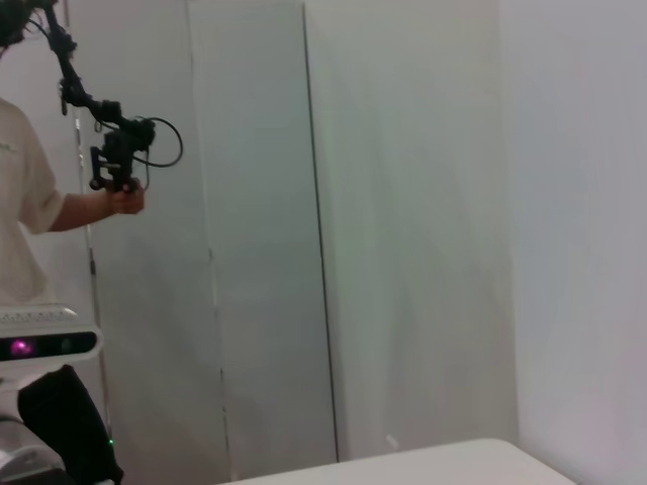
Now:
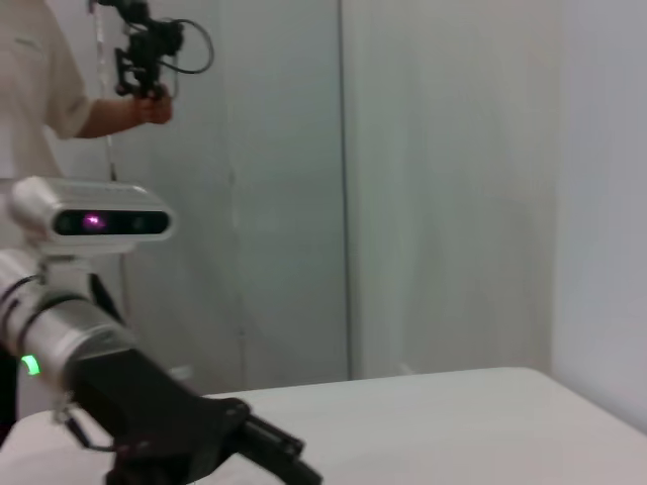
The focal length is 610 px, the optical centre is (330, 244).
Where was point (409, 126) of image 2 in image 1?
[375, 200]
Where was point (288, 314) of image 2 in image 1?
[272, 389]
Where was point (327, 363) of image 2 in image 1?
[314, 437]
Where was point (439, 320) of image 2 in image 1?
[417, 389]
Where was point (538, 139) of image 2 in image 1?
[489, 213]
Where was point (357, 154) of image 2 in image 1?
[330, 226]
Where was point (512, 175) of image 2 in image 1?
[470, 246]
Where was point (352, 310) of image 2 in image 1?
[336, 381]
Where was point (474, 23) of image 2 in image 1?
[424, 106]
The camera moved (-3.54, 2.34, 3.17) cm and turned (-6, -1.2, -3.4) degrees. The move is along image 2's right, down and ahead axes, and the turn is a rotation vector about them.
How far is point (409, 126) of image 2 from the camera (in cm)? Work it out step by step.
Match in image 1: (375, 200)
Lens distortion: small
Corrected for the turn = (375, 200) rotated by (6, 1.2, 3.4) degrees = (393, 138)
Disparity in x = 393 - 409 = -16 px
Pixels from centre = 393 - 330 = 63 px
Depth = (focal length × move right - pixels from centre × move ahead) / disparity = (610 × (-3.54) - 63 × 3.17) / (-16) = (-2159.4 - 199.71) / (-16) = -2359.11 / (-16) = 147.4 cm
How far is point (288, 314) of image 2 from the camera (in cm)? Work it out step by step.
Match in image 1: (272, 389)
Lens distortion: small
Corrected for the turn = (272, 389) rotated by (6, 1.2, 3.4) degrees = (279, 320)
Disparity in x = 279 - 288 = -9 px, too small to triangulate
Depth ≈ 225.7 cm
